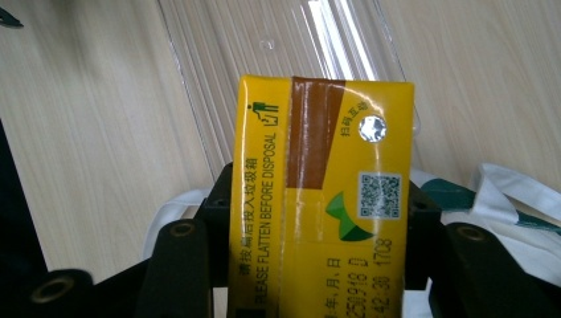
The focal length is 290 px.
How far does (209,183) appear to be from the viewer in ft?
0.881

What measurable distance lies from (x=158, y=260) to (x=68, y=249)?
0.265m

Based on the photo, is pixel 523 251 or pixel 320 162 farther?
pixel 523 251

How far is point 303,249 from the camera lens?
7.0cm

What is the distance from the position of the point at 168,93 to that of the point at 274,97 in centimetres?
23.2

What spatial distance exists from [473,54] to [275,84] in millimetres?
310

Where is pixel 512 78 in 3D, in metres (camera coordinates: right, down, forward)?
(0.239, -0.083, 0.292)

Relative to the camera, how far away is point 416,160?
281mm

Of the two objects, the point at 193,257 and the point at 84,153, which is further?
the point at 84,153

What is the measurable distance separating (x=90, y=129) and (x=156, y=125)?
6.1cm

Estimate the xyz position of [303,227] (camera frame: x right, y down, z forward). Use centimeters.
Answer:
(0.6, 1.6, 7.0)

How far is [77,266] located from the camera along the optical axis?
0.257 metres

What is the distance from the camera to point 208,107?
0.273 meters

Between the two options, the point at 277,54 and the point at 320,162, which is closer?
the point at 320,162

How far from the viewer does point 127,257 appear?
0.260m

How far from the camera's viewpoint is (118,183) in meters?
0.264

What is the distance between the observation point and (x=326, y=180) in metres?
0.069
